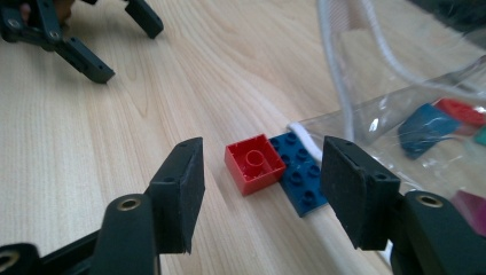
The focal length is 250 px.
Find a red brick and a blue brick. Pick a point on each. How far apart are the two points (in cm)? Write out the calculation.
Red brick: at (256, 164), depth ≈ 18.2 cm
Blue brick: at (300, 174), depth ≈ 17.9 cm
Difference in the image plane ≈ 3.3 cm
Depth difference = 18.2 - 17.9 = 0.3 cm
Distance = sqrt(difference in the image plane^2 + depth difference^2) = sqrt(3.3^2 + 0.3^2) = 3.3 cm
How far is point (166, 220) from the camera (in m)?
0.070
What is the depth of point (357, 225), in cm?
7.5
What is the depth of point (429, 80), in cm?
29.5
